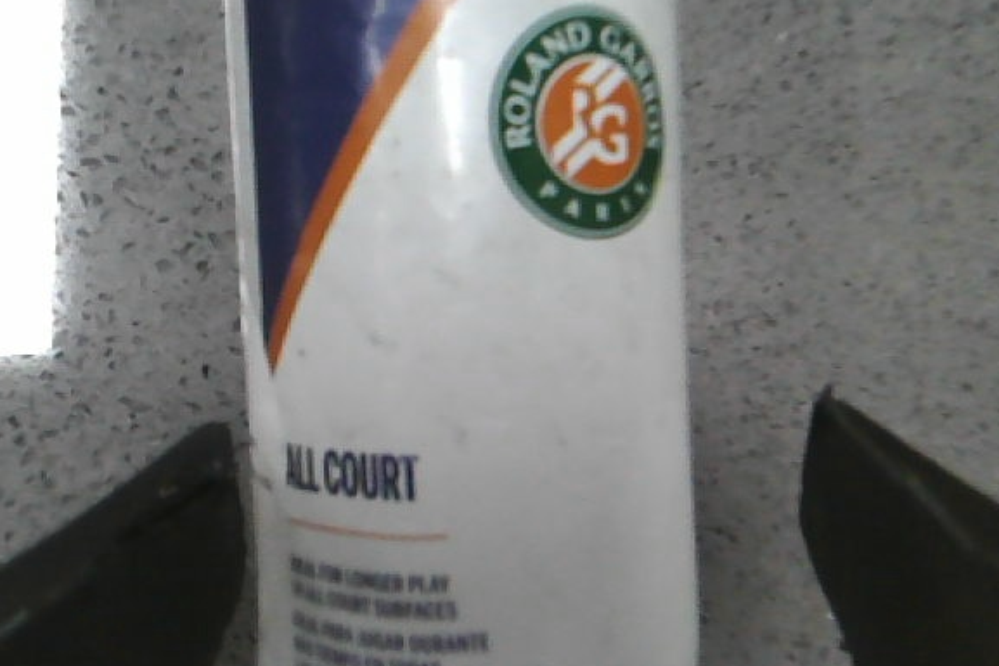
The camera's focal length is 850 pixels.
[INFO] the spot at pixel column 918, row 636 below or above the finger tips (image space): below
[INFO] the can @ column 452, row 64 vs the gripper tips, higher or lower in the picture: higher
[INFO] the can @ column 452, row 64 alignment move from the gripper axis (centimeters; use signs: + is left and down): [+1, -5]
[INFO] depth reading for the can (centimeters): 10
